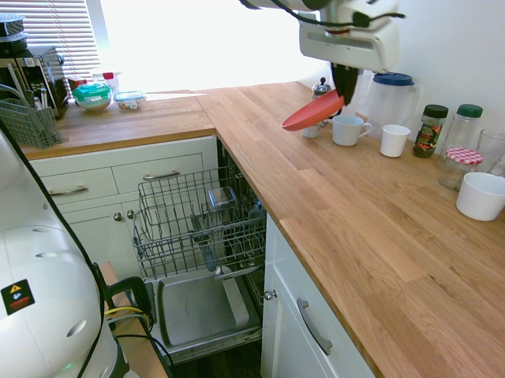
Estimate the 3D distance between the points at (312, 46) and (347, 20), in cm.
11.9
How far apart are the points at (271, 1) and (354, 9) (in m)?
0.134
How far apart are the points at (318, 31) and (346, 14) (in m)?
0.089
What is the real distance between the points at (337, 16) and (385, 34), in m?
0.083
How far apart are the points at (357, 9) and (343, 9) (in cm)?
2.1
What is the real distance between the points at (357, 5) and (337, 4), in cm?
3.1
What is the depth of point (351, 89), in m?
0.629
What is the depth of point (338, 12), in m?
0.496
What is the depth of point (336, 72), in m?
0.612
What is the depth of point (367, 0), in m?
0.487
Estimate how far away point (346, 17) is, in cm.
49.4
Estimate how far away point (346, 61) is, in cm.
57.1
